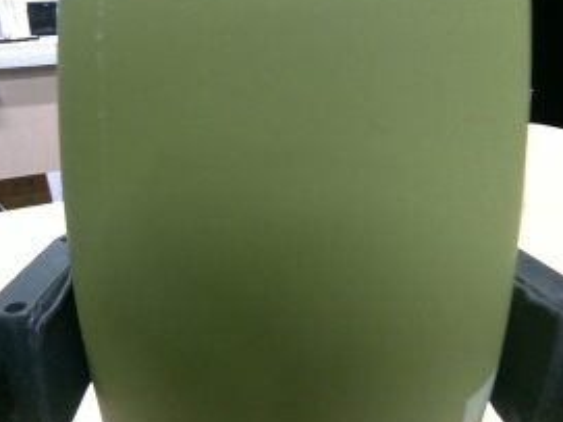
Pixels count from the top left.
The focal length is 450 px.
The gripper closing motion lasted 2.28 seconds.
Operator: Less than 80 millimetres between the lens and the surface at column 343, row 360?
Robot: yes
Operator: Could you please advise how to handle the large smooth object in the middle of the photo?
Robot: Please hold it gently but securely by its sides, keep it upright, and avoid squeezing too hard.
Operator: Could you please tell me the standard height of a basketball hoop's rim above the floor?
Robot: 10 feet (about 3.05 metres).
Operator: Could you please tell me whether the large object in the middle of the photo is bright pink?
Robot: No, it is green.
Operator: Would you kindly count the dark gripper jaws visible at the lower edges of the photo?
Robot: Two gripper jaws.
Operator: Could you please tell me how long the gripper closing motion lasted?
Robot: 2.28 seconds.
